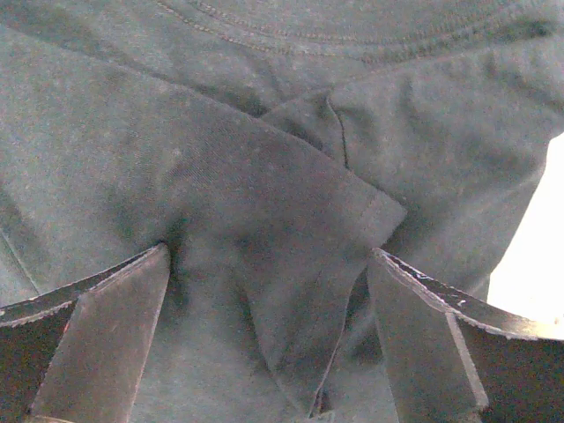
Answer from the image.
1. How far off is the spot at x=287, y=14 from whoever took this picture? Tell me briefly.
I'd say 5.4 inches.
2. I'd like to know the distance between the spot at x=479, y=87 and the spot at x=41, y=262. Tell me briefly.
About 7.8 inches.
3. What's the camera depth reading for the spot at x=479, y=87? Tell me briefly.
The camera is 5.6 inches from the spot at x=479, y=87.
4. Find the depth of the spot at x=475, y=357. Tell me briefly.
It's 2.6 inches away.
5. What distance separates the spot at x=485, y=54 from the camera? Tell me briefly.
Estimated at 5.5 inches.
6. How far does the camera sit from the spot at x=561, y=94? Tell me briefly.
Estimated at 5.8 inches.
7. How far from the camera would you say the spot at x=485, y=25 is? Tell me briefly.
5.5 inches or so.
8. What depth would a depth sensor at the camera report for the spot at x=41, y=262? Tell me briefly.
About 5.7 inches from the camera.
